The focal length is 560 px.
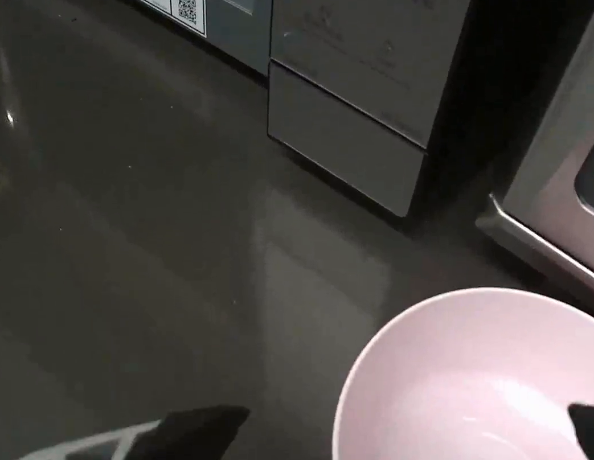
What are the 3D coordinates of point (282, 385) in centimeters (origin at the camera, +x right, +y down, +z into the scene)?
(-0.7, 5.9, 21.1)

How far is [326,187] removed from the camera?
284 millimetres

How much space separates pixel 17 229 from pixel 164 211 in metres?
0.06

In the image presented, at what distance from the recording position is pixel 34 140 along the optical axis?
29.3 cm

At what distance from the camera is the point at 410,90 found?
208 millimetres

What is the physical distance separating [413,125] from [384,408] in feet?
0.36

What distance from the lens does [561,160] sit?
17.8 centimetres

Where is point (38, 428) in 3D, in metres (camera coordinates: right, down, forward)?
(-0.092, 0.069, 0.196)

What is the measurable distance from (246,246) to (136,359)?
69 mm

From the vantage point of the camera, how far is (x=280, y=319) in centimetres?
23.1

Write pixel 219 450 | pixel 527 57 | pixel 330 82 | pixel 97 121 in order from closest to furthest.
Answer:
pixel 219 450 < pixel 527 57 < pixel 330 82 < pixel 97 121

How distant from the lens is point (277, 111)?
0.880 ft

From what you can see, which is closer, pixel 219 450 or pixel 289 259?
pixel 219 450

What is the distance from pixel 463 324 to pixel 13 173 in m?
0.22

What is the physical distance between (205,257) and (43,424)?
92mm

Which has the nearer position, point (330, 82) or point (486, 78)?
point (486, 78)

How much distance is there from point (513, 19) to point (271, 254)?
5.47 inches

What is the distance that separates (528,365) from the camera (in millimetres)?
197

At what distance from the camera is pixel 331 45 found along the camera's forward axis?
22.4 cm

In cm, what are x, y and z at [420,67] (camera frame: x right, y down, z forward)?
(4.3, -6.0, 20.0)

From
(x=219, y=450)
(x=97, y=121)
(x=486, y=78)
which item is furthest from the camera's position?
(x=97, y=121)

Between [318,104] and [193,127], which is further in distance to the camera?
[193,127]

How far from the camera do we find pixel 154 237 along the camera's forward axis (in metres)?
0.26
